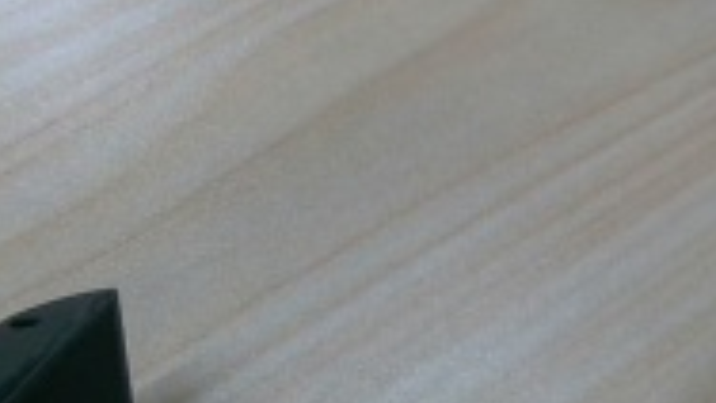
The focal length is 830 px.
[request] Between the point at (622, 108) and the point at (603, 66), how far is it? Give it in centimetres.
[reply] 0.9
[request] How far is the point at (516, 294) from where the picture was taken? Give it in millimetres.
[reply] 113
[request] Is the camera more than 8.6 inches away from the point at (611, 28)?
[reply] no
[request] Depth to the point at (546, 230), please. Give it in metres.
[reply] 0.118
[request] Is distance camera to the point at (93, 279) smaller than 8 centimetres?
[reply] no
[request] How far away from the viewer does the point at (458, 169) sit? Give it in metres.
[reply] 0.125
